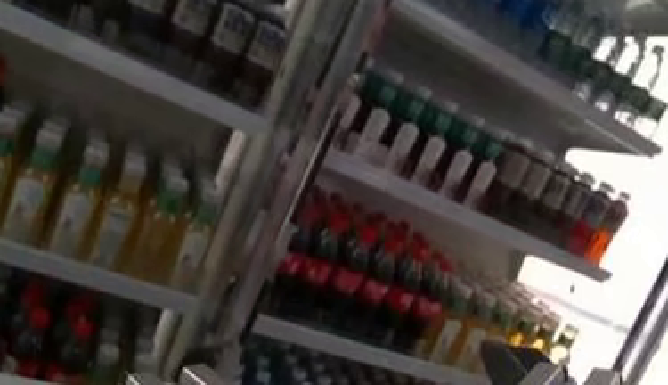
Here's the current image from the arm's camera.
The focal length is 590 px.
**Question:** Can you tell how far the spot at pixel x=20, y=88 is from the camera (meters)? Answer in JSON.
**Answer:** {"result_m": 1.22}

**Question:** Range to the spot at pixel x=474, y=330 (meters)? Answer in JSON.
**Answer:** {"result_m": 1.36}

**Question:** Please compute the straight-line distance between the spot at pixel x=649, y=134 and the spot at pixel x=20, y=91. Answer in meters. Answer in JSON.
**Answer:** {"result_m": 1.50}

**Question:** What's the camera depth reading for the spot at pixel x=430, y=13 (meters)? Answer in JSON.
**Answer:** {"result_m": 1.19}

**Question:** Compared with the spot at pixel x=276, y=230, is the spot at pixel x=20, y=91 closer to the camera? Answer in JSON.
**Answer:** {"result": false}

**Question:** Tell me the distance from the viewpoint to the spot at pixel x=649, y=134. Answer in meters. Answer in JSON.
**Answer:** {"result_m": 1.52}

